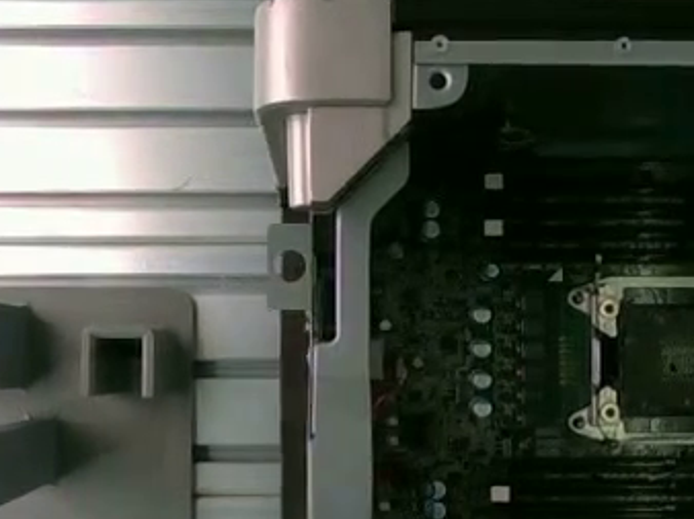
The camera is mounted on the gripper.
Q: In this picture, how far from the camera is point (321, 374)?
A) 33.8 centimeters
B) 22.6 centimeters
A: B)
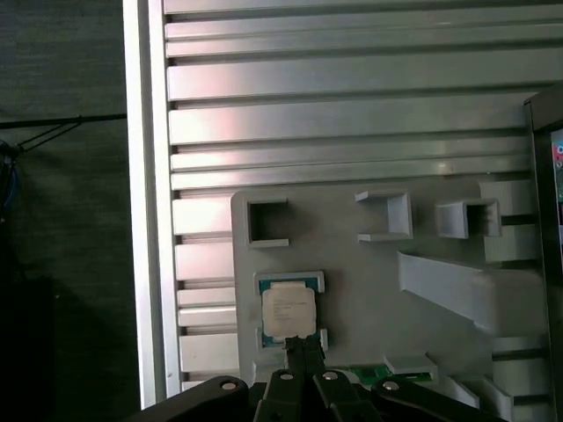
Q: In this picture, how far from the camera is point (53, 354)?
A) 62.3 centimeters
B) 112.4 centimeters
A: B)
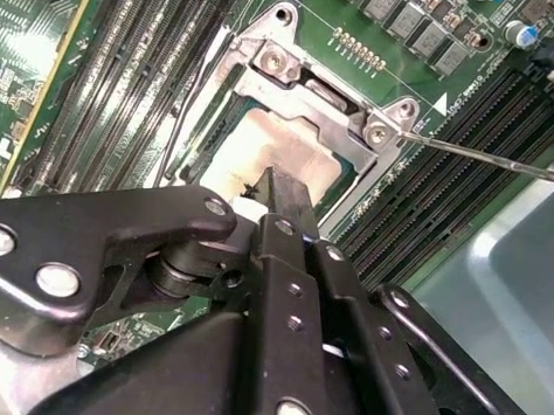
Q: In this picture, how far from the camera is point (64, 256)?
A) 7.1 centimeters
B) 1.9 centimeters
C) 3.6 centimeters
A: A)
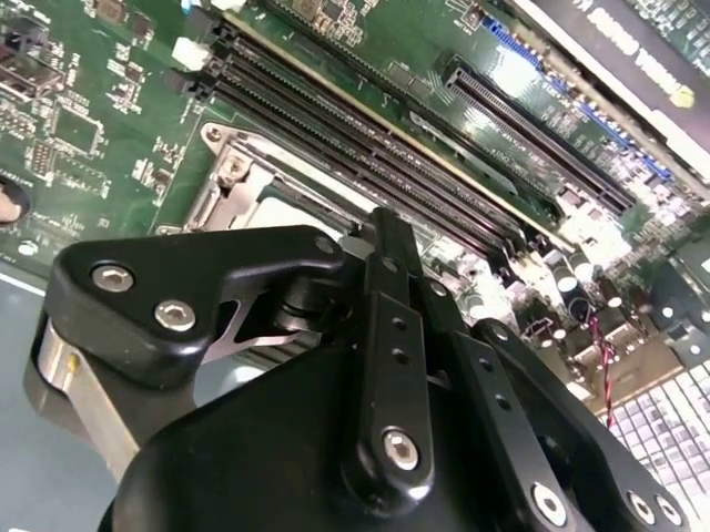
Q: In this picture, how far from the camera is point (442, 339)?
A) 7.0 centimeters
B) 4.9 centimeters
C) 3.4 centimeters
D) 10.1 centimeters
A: D)
